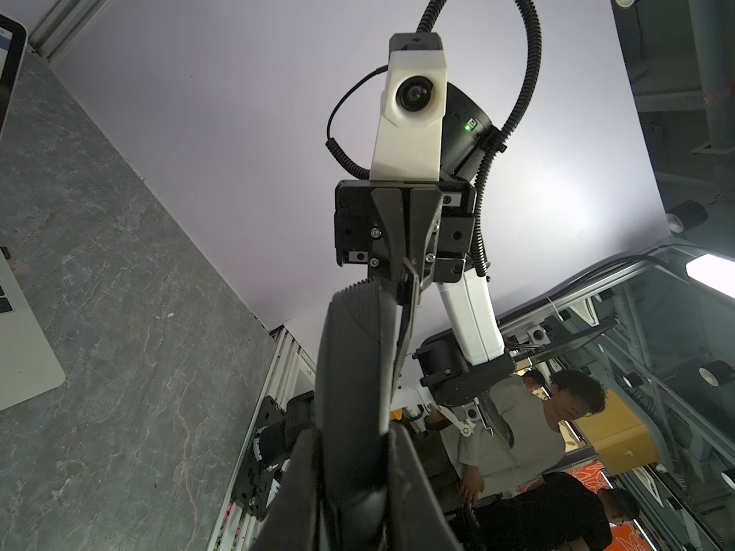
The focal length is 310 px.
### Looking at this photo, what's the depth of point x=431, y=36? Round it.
About 0.16 m

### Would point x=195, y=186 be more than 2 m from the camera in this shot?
No

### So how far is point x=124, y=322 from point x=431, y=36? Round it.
About 0.52 m

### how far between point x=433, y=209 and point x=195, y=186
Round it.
About 0.65 m

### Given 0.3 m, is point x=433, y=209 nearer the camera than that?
Yes

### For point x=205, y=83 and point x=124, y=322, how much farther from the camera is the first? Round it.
About 0.15 m

